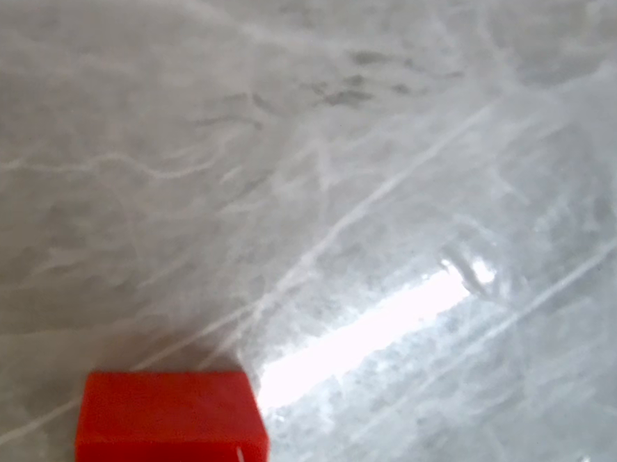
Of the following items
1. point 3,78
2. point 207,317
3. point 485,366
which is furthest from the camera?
point 485,366

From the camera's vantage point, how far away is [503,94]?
9.8 cm

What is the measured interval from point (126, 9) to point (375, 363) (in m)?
0.08

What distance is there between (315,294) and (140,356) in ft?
0.12

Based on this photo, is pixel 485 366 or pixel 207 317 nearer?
pixel 207 317

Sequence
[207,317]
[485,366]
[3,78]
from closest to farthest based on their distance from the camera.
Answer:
[3,78] → [207,317] → [485,366]

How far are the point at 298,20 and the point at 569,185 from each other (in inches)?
2.38

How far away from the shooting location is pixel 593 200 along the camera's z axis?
4.34 inches

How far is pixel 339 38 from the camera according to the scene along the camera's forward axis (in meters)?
0.09

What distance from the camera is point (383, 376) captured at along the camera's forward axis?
10.7 cm

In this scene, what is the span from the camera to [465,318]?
109mm

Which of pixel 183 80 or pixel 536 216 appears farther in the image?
pixel 536 216

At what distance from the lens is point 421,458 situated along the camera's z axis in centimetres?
11.6

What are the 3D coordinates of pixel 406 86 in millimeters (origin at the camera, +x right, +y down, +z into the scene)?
(16, -24, 91)

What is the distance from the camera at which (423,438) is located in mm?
114

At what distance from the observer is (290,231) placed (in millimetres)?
91

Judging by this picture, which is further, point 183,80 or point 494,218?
point 494,218

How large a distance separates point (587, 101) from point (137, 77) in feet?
0.27

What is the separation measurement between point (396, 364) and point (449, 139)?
43 mm

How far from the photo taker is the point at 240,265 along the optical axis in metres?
0.09

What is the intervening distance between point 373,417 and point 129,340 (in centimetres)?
5.5

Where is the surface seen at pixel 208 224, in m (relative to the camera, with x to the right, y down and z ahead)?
(-0.019, -0.001, 0.085)

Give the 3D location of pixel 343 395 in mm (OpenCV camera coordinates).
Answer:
(6, 32, 105)
